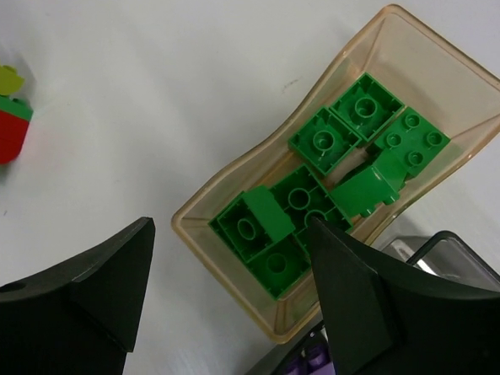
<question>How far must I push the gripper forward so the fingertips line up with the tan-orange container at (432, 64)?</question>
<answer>Around 7.6cm.</answer>
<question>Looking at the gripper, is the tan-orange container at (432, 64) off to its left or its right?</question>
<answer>Right.</answer>
